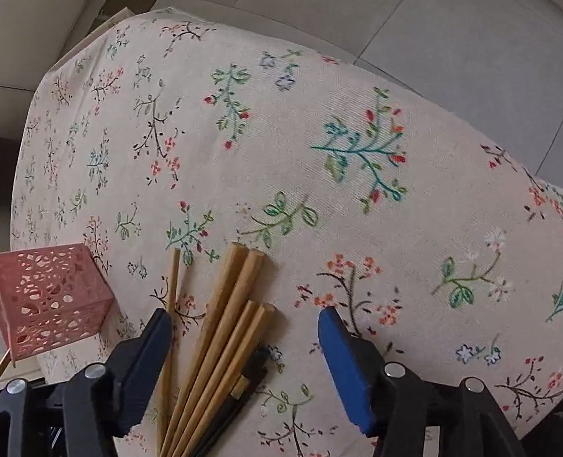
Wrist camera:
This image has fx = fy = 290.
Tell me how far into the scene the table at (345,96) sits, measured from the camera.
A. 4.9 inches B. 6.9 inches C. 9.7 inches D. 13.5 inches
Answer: A
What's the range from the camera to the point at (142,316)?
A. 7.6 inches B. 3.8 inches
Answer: A
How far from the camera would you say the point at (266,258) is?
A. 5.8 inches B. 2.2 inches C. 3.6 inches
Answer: A
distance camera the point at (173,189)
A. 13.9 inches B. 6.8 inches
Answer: B
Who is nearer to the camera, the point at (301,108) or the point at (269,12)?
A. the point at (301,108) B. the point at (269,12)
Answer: A
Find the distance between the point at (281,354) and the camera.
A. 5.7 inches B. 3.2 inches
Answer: A
